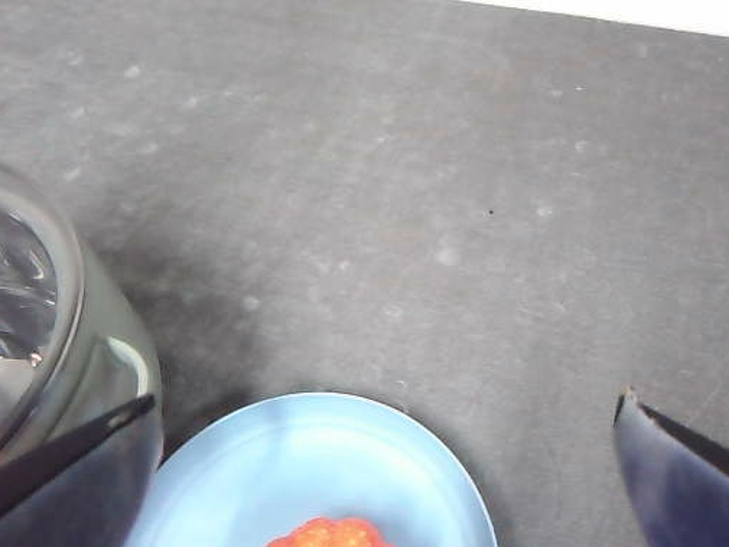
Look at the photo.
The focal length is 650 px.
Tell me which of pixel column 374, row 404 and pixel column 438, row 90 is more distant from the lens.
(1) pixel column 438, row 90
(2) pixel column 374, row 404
(1) pixel column 438, row 90
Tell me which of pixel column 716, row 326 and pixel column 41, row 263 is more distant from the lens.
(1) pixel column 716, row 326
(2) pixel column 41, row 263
(1) pixel column 716, row 326
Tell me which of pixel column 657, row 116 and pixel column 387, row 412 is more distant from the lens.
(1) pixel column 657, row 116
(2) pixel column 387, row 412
(1) pixel column 657, row 116
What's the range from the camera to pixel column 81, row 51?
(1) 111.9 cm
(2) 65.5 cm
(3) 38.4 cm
(2) 65.5 cm
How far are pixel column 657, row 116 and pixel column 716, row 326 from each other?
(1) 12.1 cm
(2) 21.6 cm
(2) 21.6 cm
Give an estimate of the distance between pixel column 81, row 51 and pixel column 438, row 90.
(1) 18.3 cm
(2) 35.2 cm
(2) 35.2 cm
